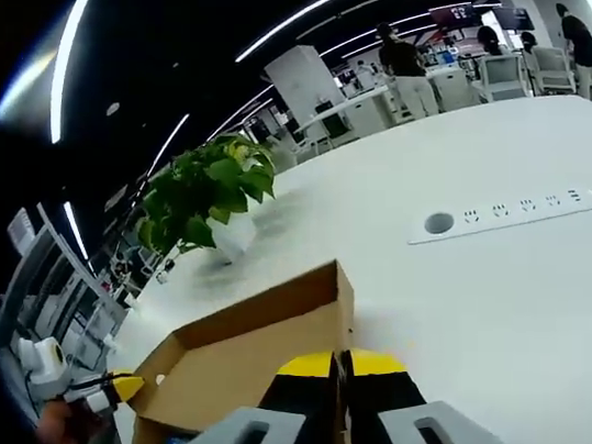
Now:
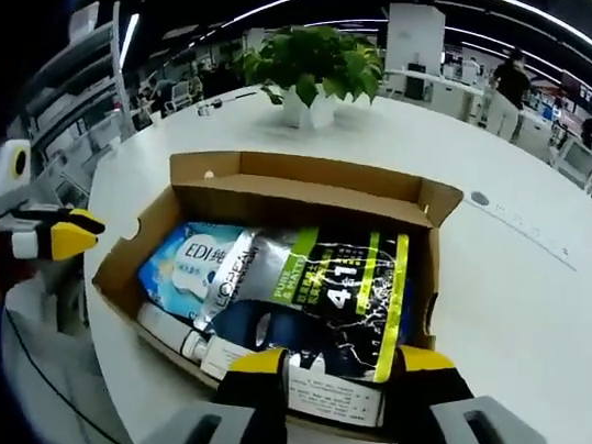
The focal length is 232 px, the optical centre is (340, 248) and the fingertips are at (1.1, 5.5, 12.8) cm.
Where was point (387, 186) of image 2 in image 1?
[300, 298]
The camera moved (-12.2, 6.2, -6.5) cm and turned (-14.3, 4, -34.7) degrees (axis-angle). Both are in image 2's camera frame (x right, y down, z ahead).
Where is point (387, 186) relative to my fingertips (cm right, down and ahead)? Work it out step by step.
Match in image 1: (300, 298)
Lens distortion: small
Without the rotation = (300, 298) rotated by (14.3, -4, 34.7) degrees = (280, 207)
Disparity in x = 280 - 387 = -107 px
Pixels from centre = 280 - 340 = -60 px
Depth = (focal length * move right - pixels from centre * move ahead) / disparity = (232 * (-12.2) - (-60) * (-6.5)) / (-107) = (-2830.4 - 390) / (-107) = -3220.4 / (-107) = 30.1 cm
Right of the camera ~ 6.3 cm
Down from the camera ~ -8.4 cm
Offset = (right, down, depth) - fingertips = (6.3, -8.4, 30.1) - (1.1, 5.5, 12.8) = (5.2, -13.9, 17.3) cm
Is that point where the fingertips would close? no
